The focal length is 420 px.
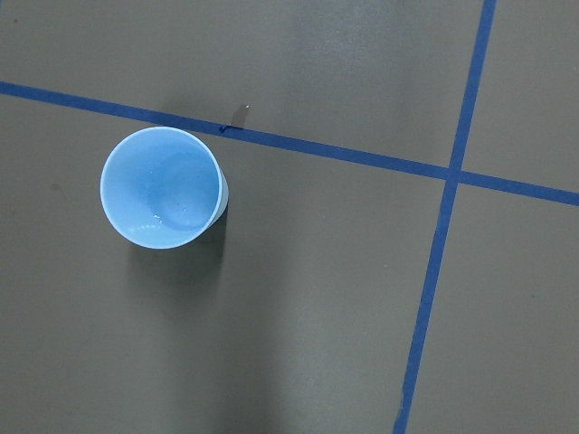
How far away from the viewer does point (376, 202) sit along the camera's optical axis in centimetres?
33.9

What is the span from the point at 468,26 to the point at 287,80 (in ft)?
0.497

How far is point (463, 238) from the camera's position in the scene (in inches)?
13.33

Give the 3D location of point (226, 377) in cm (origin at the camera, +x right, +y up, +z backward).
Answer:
(-5.2, -13.5, -34.6)

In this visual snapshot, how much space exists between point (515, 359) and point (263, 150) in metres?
0.267

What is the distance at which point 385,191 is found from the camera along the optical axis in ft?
1.112

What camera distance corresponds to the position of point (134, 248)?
0.346 m

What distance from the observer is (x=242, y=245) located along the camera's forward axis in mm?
343

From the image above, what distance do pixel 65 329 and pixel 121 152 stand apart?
17.8 cm

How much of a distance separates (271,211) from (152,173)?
0.098 m

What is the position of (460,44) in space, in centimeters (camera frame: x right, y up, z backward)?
(13.7, 13.7, -33.5)

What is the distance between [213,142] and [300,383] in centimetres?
21.2

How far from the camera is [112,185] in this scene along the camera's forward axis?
0.274 meters

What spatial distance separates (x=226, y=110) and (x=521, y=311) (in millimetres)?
291

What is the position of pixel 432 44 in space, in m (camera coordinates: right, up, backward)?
(0.115, 0.137, -0.335)

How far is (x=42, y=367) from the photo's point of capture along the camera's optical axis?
0.350 meters

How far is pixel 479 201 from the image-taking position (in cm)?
33.8

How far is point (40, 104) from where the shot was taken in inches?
13.59
